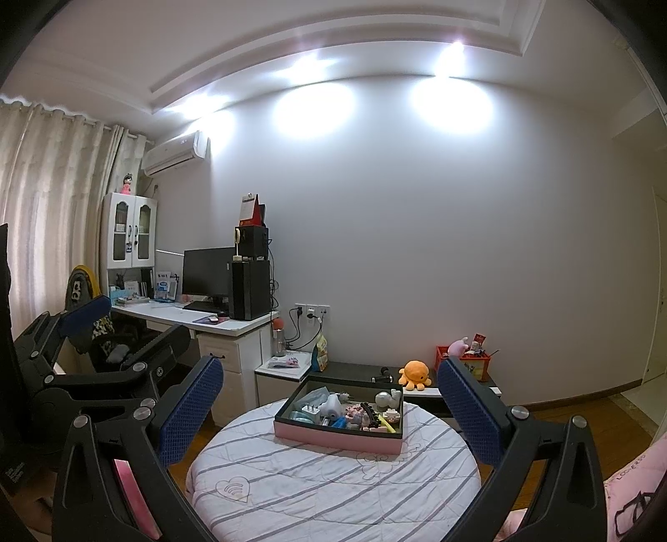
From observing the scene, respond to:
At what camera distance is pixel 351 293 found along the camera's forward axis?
1648mm

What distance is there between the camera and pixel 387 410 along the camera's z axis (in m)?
0.58

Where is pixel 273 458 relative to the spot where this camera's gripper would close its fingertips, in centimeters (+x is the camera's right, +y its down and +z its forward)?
(-11.0, 30.7, 29.0)

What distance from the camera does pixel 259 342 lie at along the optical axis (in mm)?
1530

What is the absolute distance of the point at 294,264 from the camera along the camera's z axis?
173.5cm

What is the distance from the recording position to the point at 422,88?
4.546ft

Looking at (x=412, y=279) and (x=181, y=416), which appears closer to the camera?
(x=181, y=416)

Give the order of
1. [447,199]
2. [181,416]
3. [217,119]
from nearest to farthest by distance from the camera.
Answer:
[181,416] → [447,199] → [217,119]

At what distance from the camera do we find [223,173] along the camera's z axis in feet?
6.08

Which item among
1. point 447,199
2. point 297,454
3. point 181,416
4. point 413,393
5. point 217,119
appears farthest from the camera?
point 217,119

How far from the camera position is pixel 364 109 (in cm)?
151.7

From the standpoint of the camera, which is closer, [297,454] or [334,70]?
[297,454]

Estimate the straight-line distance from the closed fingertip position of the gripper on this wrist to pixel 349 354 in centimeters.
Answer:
161.9

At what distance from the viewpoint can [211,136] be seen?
6.158 ft

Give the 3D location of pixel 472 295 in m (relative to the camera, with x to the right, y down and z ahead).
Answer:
(0.915, 0.065, 1.447)

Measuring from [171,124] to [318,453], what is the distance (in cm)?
297.0

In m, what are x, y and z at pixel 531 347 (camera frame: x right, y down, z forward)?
(1.425, 0.433, 1.341)

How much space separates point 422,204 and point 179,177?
2150 mm

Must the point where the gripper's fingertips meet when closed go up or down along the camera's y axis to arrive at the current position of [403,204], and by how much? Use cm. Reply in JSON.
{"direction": "up", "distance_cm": 54.5}

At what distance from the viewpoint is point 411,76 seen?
1.39 m

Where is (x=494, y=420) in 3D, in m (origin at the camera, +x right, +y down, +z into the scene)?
(0.060, 0.049, 0.069)

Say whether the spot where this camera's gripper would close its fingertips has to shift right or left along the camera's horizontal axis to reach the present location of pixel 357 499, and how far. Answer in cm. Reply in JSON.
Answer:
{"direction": "right", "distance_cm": 4.7}

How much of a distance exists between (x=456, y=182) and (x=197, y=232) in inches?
79.84

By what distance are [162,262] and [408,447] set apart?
2511 millimetres

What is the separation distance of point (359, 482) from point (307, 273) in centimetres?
143.9

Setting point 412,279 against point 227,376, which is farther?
point 412,279

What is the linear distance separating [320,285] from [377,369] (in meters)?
0.66
